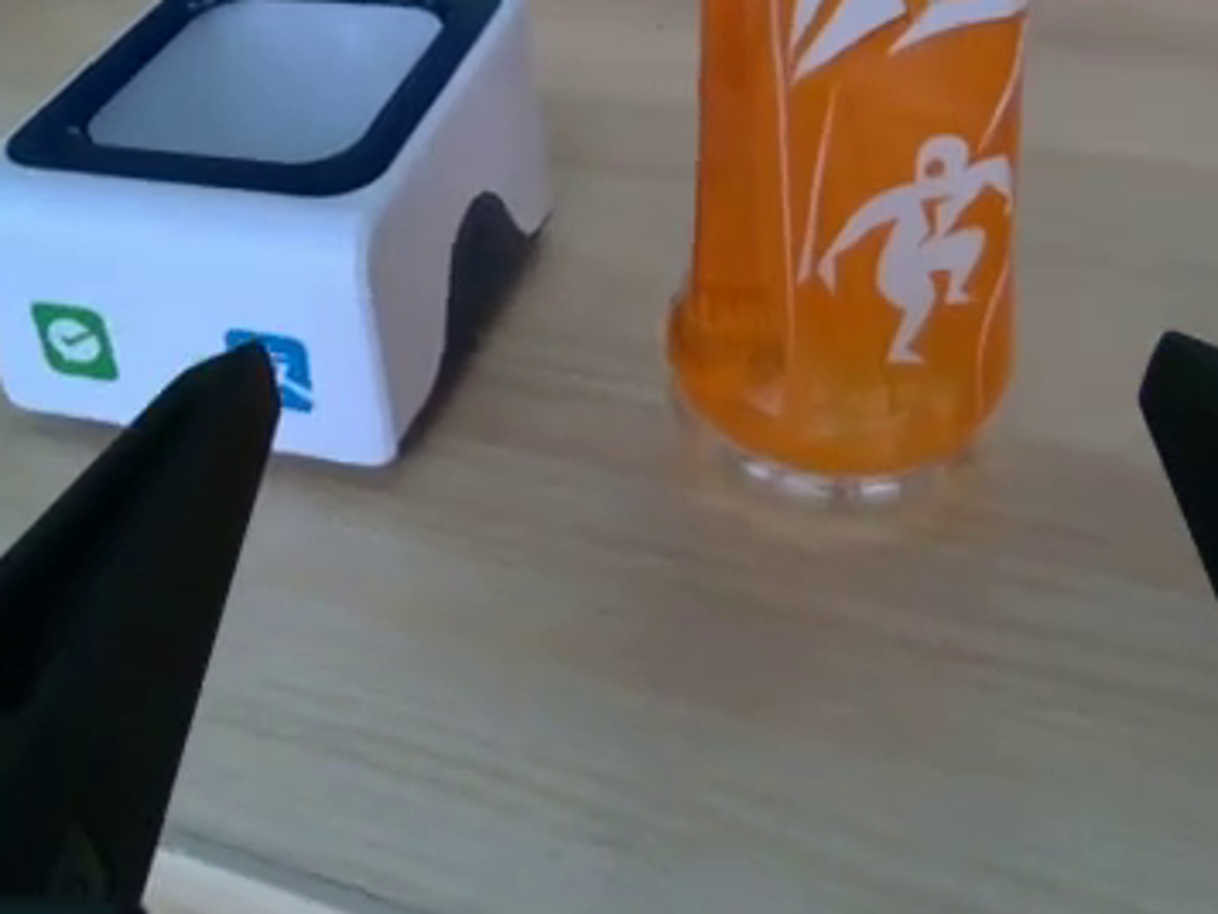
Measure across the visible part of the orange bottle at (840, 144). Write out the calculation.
Real size: about 4.9 cm
Opposite edges: (702, 137), (1016, 154)
Apparent size = sqrt((1016 - 702)^2 + (154 - 137)^2) = 314 px
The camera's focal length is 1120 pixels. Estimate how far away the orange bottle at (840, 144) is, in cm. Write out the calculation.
Depth = focal length * real size / apparent size = 1120 * 4.9 / 314 = 17.5 cm
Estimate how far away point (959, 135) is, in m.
0.17
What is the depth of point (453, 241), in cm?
23.6
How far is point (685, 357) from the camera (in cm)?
21.1
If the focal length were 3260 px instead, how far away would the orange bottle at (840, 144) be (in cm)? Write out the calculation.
Depth = focal length * real size / apparent size = 3260 * 4.9 / 314 = 50.9 cm
